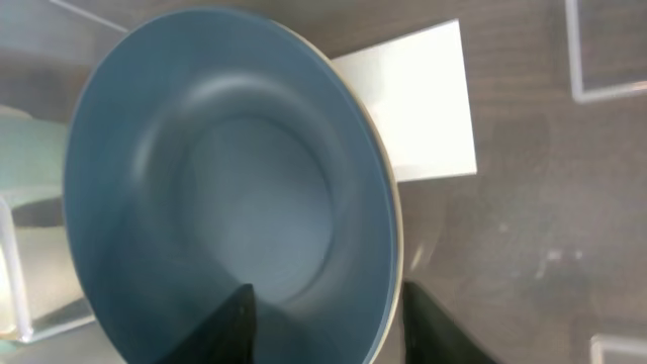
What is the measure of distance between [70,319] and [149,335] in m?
0.06

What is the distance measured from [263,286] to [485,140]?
0.480 feet

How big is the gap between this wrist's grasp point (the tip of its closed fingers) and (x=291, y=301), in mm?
98

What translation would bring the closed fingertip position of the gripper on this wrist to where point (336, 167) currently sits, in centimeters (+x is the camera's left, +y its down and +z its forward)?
(-0.8, -4.2, 7.2)

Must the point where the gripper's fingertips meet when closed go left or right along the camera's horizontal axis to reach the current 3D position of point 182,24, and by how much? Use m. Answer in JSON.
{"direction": "left", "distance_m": 0.064}

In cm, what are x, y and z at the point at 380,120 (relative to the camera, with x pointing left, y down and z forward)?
(-3.2, -3.2, 17.6)

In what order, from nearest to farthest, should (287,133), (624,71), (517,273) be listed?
1. (624,71)
2. (517,273)
3. (287,133)

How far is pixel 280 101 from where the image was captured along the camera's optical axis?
0.17 m

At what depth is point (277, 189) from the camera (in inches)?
7.56

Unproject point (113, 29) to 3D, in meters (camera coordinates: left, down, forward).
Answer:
(0.174, -0.127, 0.273)

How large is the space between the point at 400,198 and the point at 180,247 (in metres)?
0.15

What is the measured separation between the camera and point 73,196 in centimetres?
19.6

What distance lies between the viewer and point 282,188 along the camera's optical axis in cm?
19.0

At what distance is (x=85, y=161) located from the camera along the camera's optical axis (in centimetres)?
19.7

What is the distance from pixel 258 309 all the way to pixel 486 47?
0.18 metres

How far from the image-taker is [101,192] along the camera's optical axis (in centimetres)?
20.6

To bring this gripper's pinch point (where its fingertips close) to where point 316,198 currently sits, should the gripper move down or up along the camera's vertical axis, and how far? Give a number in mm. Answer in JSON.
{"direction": "up", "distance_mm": 25}

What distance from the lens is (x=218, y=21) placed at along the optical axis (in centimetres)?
14.5

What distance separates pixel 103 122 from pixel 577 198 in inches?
9.87

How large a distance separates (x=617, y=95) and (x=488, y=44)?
54 millimetres

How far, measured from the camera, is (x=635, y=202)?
132 mm

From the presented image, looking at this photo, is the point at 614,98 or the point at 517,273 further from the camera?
the point at 517,273

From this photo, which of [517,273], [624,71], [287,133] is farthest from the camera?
[287,133]

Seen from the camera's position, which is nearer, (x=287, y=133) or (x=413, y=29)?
(x=413, y=29)

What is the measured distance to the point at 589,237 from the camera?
0.459 feet

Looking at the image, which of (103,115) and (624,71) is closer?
(624,71)

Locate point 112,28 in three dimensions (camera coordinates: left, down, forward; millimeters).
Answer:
(174, -127, 272)
